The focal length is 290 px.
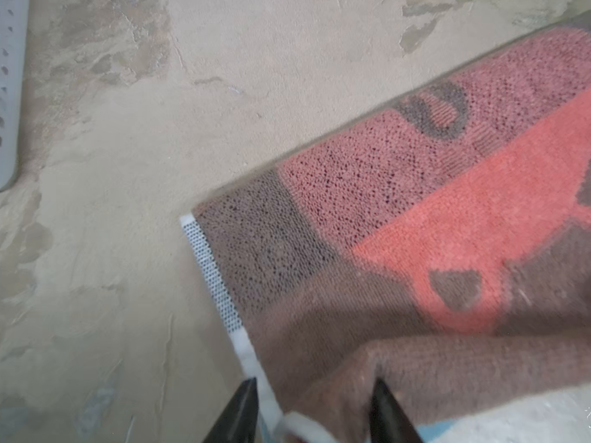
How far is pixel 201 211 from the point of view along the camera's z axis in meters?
0.133

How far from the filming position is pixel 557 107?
132 millimetres

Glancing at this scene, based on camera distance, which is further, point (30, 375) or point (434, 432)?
point (30, 375)

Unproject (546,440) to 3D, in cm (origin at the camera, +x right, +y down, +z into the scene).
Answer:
(10.1, 8.2, 11.4)

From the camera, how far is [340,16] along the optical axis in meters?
0.181

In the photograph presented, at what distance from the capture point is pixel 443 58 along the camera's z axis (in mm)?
166

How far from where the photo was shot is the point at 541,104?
5.23 inches

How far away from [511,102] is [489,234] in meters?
0.065

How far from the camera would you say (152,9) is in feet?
0.643

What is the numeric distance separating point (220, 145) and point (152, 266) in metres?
0.068

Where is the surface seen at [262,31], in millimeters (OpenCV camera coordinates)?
(-21, -116, 183)

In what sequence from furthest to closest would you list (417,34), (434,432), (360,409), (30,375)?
(417,34) → (30,375) → (434,432) → (360,409)

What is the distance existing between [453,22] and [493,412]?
0.662 ft

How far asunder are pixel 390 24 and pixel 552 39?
0.089 metres

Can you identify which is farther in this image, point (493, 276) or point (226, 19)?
point (226, 19)

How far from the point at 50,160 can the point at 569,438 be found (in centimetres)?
27.8

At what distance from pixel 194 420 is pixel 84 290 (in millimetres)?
78

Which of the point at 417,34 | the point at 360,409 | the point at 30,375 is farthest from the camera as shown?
the point at 417,34

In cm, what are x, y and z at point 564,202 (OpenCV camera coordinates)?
(12.5, -0.8, 12.6)

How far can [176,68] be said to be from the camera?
180 mm

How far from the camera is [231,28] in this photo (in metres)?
0.186

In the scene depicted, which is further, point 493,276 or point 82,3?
point 82,3

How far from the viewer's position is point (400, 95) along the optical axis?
0.162 metres
